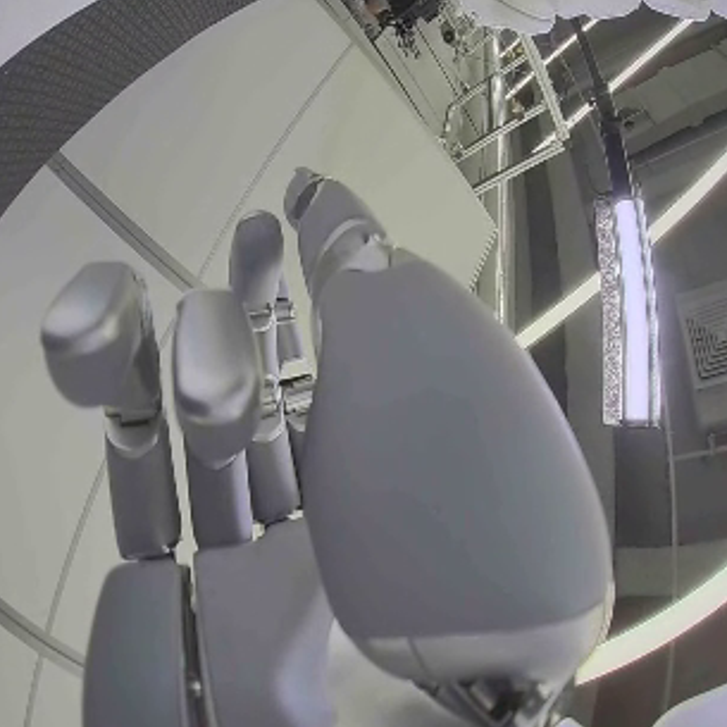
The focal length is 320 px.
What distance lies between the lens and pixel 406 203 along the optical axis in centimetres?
128.6

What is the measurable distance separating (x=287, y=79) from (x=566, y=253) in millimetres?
2402

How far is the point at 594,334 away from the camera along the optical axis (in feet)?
6.889

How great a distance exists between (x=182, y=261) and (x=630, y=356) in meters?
1.164

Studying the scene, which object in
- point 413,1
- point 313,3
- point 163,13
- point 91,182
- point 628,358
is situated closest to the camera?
point 163,13

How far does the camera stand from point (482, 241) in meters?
1.547

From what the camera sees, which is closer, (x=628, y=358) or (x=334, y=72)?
(x=628, y=358)

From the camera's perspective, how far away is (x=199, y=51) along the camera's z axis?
2.507 ft

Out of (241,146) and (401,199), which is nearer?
(241,146)

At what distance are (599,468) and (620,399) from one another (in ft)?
6.066

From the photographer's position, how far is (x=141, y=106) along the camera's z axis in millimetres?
722

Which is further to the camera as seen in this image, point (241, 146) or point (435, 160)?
point (435, 160)

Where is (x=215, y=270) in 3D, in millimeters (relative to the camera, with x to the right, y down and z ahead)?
(-477, -233, 956)

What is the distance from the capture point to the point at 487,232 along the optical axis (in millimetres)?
1554

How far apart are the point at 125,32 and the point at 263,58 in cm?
94.1

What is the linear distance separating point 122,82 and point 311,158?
904 mm

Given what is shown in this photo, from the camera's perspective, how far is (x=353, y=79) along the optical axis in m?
1.041

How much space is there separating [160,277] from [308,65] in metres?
0.789

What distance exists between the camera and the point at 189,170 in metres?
0.846

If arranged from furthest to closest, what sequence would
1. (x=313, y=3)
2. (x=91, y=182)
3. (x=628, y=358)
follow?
(x=313, y=3)
(x=91, y=182)
(x=628, y=358)

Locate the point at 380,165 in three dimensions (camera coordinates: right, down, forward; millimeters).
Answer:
(69, -631, 1187)

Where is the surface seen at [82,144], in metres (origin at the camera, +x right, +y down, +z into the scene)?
(-0.851, -0.501, 0.648)

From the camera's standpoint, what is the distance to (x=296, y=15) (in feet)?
2.878
